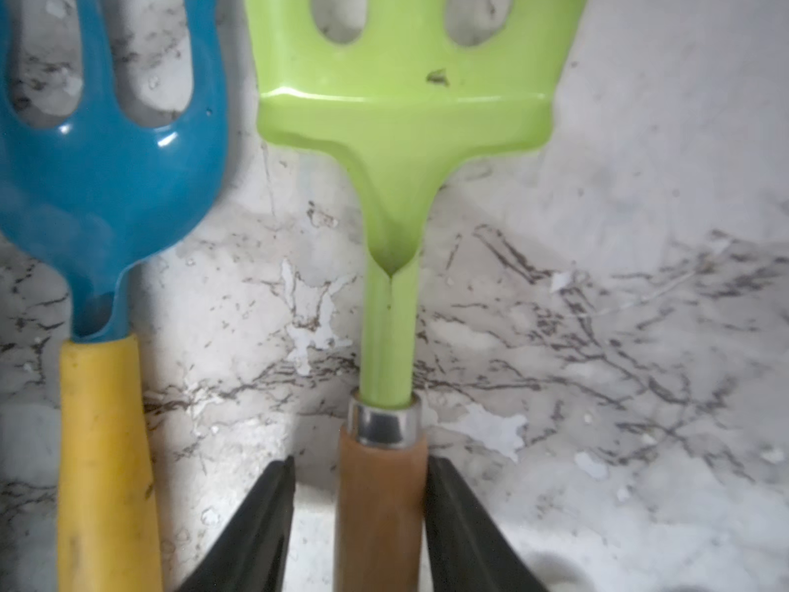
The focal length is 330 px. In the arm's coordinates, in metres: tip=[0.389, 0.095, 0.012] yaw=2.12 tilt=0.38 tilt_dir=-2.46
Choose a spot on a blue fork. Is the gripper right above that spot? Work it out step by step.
Blue fork: pixel (103, 204)
Going straight down, the gripper lands at: (351, 482)
Gap right in the picture ~ -0.066 m
Gap up in the picture ~ 0.072 m
Picture right, in the arm's axes = (cos(yaw), sin(yaw)) = (cos(2.12), sin(2.12)) = (-0.522, 0.853)
Picture up, in the arm's axes = (-sin(yaw), cos(yaw)) = (-0.853, -0.522)
Move = gap right * picture right + gap up * picture up = -0.066 * (-0.522, 0.853) + 0.072 * (-0.853, -0.522) = (-0.027, -0.094) m
Goal = tip + move = (0.389, 0.095) + (-0.027, -0.094) = (0.362, 0.001) m
Distance to move = sqrt((-0.027)**2 + (-0.094)**2) = 0.098 m
Lined up (within 0.02 m)? 0.098 >= 0.02, so no
